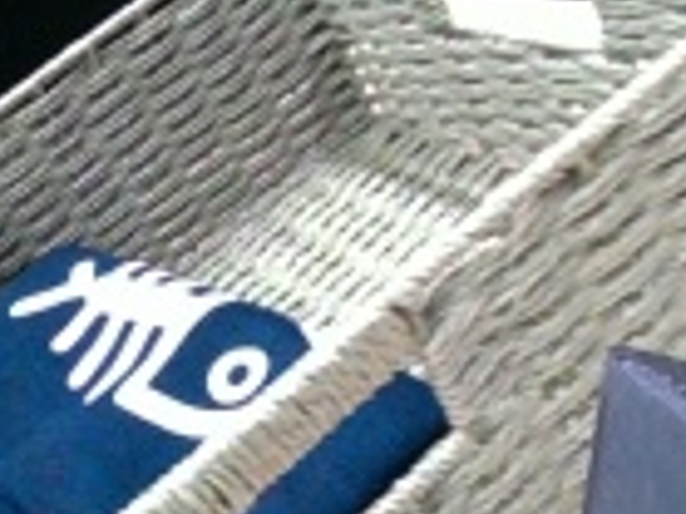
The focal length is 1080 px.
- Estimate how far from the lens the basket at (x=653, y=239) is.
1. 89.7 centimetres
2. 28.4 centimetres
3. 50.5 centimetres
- 2. 28.4 centimetres
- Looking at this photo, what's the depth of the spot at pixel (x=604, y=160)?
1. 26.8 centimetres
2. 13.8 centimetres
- 1. 26.8 centimetres
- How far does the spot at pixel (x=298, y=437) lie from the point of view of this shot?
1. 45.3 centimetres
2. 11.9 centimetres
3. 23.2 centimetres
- 3. 23.2 centimetres
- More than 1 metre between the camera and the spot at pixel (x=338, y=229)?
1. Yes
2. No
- 2. No
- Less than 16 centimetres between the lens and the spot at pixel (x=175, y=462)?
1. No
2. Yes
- 1. No
